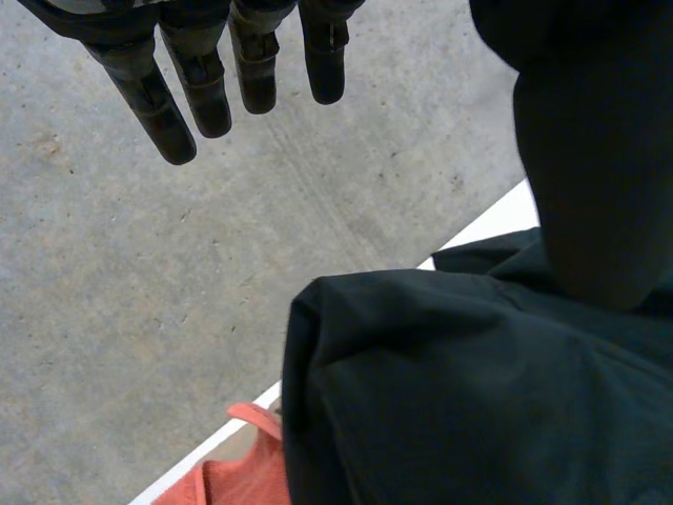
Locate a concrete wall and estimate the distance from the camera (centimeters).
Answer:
(159,263), 53.0 centimeters

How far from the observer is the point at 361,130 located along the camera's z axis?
617mm

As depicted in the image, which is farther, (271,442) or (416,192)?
(416,192)

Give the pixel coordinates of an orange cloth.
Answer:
[236,479]

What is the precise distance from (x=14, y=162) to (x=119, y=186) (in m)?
0.111

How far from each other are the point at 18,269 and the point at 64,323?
8.0cm

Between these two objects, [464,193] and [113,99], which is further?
[464,193]

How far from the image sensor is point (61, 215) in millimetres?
490

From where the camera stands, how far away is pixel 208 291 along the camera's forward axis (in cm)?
55.4

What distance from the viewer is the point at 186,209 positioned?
0.538m

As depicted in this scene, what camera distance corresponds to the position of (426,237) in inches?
26.28

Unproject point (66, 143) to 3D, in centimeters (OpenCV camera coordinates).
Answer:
(-32.4, -13.4, 48.9)

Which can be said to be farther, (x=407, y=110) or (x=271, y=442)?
(x=407, y=110)

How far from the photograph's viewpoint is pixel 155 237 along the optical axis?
1.728 feet

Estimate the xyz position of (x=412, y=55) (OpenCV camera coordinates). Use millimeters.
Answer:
(117, -312, 638)

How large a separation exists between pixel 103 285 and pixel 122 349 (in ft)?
0.279

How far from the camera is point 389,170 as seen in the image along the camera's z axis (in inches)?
25.07

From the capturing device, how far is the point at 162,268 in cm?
53.2

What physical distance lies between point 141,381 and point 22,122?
0.341 meters
